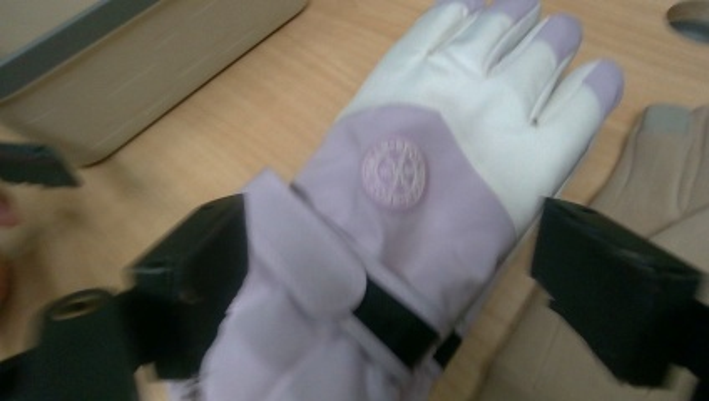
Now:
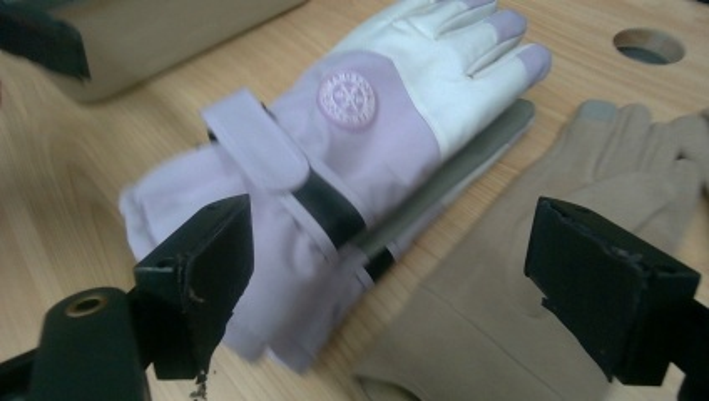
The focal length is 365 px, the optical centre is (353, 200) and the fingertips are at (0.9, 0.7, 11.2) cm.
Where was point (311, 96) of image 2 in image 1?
[350, 171]
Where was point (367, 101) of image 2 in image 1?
[417, 170]
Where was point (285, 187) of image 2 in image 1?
[344, 308]
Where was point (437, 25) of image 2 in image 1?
[483, 56]
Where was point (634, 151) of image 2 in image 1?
out of view
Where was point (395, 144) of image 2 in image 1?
[458, 223]
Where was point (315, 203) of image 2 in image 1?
[377, 318]
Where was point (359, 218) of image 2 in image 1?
[432, 329]
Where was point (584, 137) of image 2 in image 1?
[657, 158]
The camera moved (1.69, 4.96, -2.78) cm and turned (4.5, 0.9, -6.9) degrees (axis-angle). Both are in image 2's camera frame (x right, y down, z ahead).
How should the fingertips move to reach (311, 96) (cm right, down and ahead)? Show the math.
In image 1: (350, 171)
Lens distortion: small
Without the rotation = (350, 171) rotated by (-4.5, -0.9, 6.9) degrees = (346, 199)
Disparity in y = 199 − 96 = 103 px
Pixels from centre = 199 − 200 = -1 px
Depth = (focal length × move down − pixels from centre × move ahead) / disparity = (365 × 4.96 − (-1) × (-2.78)) / 103 = (1810.4 − 2.78) / 103 = 1807.62 / 103 = 17.5 cm
Right of the camera = (x − centre x) × depth / focal length = (311 − 353) × 17.5 / 365 = -2.0 cm
Down from the camera = (y − centre y) × depth / focal length = (96 − 200) × 17.5 / 365 = -5.0 cm
From the fingertips = (right, down, depth) − fingertips = (-2.0, -5.0, 17.5) − (0.9, 0.7, 11.2) = (-2.9, -5.7, 6.3) cm
If I closed now, would that point be between the fingertips? no
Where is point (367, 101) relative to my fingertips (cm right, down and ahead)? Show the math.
In image 1: (417, 170)
Lens distortion: small
Without the rotation = (417, 170) rotated by (-4.5, -0.9, 6.9) degrees = (412, 206)
Disparity in y = 206 − 101 = 105 px
Pixels from centre = 206 − 200 = 6 px
Depth = (focal length × move down − pixels from centre × move ahead) / disparity = (365 × 4.96 − 6 × (-2.78)) / 105 = (1810.4 − (-16.68)) / 105 = 1827.08 / 105 = 17.4 cm
Right of the camera = (x − centre x) × depth / focal length = (367 − 353) × 17.4 / 365 = 0.7 cm
Down from the camera = (y − centre y) × depth / focal length = (101 − 200) × 17.4 / 365 = -4.7 cm
From the fingertips = (right, down, depth) − fingertips = (0.7, -4.7, 17.4) − (0.9, 0.7, 11.2) = (-0.2, -5.4, 6.2) cm
If I closed now, would that point be between the fingertips? no
